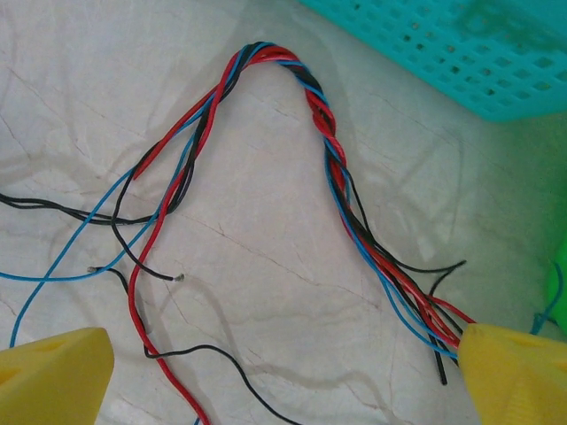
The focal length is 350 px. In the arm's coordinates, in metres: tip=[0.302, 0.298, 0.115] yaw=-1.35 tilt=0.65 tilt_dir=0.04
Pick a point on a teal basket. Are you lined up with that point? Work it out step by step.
Teal basket: pixel (493, 53)
Going straight down, the gripper lands at: (259, 309)
Error right in the image ≈ 0.098 m
Error up in the image ≈ 0.114 m
Image right, in the arm's axes = (cos(yaw), sin(yaw)) = (cos(-1.35), sin(-1.35)) = (0.219, -0.976)
Image up, in the arm's axes = (-sin(yaw), cos(yaw)) = (0.976, 0.219)
Move = error right · image right + error up · image up = 0.098 · (0.219, -0.976) + 0.114 · (0.976, 0.219) = (0.133, -0.071) m
Goal = tip + move = (0.302, 0.298) + (0.133, -0.071) = (0.435, 0.227) m
Length of the move = √(0.133² + (-0.071)²) = 0.151 m
Lined up (within 0.02 m)? 0.151 ≥ 0.02, so no
